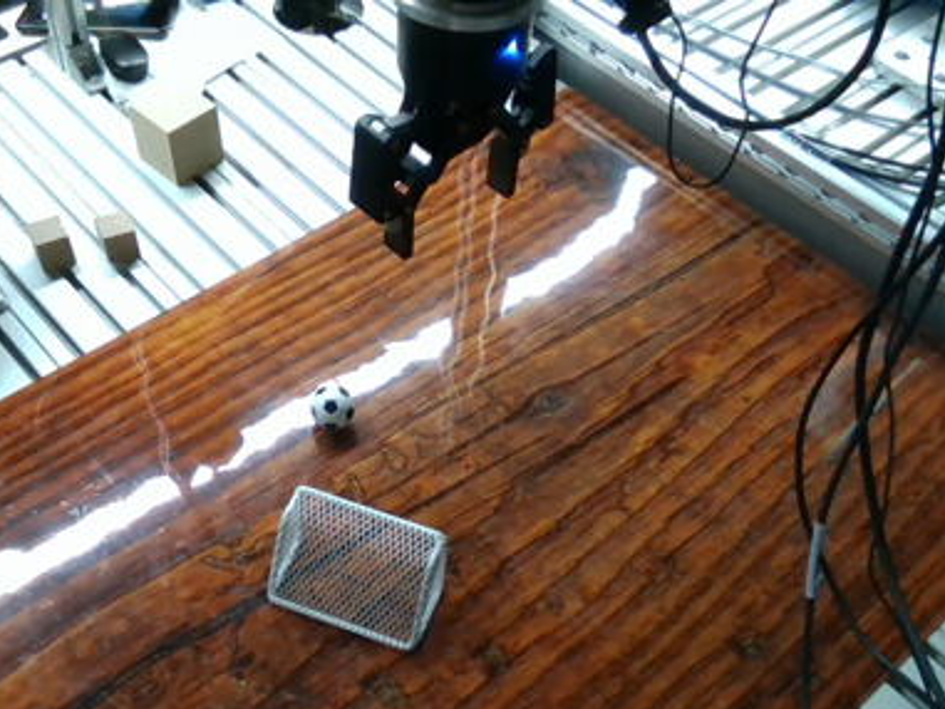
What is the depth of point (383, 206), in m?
0.668
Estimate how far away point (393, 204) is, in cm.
68.2
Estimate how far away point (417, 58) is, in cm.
62.2
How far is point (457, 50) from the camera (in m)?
0.608
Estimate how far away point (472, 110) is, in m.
0.670
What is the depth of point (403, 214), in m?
0.694
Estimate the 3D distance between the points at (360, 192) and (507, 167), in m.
0.118
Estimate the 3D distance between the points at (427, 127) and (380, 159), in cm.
3.6
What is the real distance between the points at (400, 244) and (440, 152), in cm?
7.0
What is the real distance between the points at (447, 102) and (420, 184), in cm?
5.1
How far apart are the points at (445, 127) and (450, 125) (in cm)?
0.4
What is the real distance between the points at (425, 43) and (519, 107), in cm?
13.3
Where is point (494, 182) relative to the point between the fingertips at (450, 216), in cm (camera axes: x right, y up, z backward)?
3.0, 2.6, -1.7
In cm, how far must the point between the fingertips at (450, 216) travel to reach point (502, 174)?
4.5
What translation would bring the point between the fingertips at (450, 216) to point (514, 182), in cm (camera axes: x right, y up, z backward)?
4.2, 2.4, -0.5
